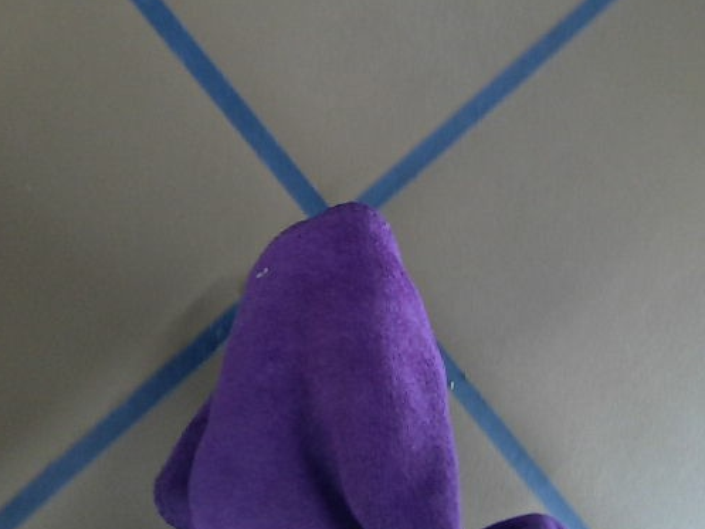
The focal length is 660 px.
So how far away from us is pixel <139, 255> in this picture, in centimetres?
26.3 cm.
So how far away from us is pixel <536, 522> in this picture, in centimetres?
23.5 cm.
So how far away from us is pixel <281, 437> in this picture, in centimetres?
17.9 cm.
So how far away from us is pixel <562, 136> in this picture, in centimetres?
30.9 cm.
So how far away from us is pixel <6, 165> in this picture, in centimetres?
25.1 cm.
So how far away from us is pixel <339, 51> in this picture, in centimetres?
28.2 cm.
